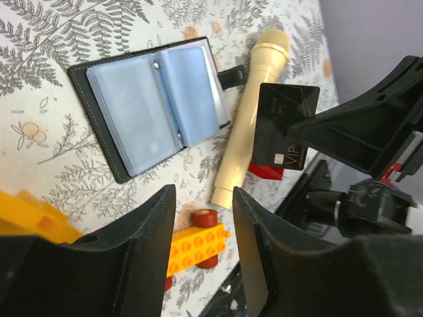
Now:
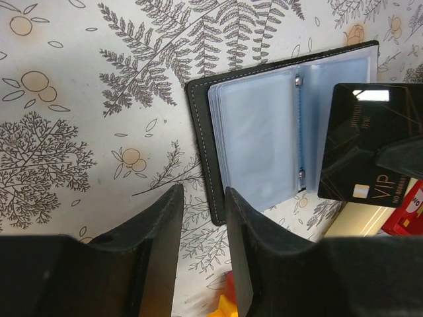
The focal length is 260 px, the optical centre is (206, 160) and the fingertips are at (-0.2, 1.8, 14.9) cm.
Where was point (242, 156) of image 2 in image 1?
[125, 121]
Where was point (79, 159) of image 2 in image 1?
out of view
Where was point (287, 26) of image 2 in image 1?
[138, 28]
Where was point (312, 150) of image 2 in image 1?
[182, 115]
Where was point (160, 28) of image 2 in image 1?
[36, 28]
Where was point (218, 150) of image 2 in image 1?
[105, 118]
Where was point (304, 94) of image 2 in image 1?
[163, 73]
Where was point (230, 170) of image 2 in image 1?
[120, 134]
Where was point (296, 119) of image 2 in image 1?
[162, 92]
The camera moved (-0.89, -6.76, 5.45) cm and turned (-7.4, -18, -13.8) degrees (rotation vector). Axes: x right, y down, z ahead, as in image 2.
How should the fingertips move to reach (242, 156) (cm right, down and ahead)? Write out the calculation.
Match in image 1: (125, 121)
Lens distortion: small
With the camera's turn undone = (125, 121) rotated by (7.4, 18, 13.8) degrees = (223, 80)
Parallax in y = 80 − 156 = -76 px
Pixels from centre = 80 − 160 = -80 px
Depth = (focal length × move down − pixels from centre × move ahead) / parallax = (260 × (-6.76) − (-80) × 5.45) / (-76) = (-1757.6 − (-436)) / (-76) = -1321.6 / (-76) = 17.4 cm
Right of the camera = (x − centre x) × depth / focal length = (242 − 206) × 17.4 / 260 = 2.4 cm
Down from the camera = (y − centre y) × depth / focal length = (156 − 160) × 17.4 / 260 = -0.3 cm
From the fingertips = (right, down, depth) − fingertips = (2.4, -0.3, 17.4) − (-0.2, 1.8, 14.9) = (2.6, -2.1, 2.5) cm
Would the fingertips close on that exact spot? no
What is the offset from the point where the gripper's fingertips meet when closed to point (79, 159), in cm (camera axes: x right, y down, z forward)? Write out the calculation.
Match in image 1: out of view, so can't triangulate
Estimated depth ≈ 14.2 cm
Right of the camera = (x − centre x) × depth / focal length = (79 − 206) × 14.2 / 260 = -6.9 cm
Down from the camera = (y − centre y) × depth / focal length = (159 − 160) × 14.2 / 260 = -0.1 cm
From the fingertips = (right, down, depth) − fingertips = (-6.9, -0.1, 14.2) − (-0.2, 1.8, 14.9) = (-6.7, -1.9, -0.7) cm
Would the fingertips close on that exact spot? no
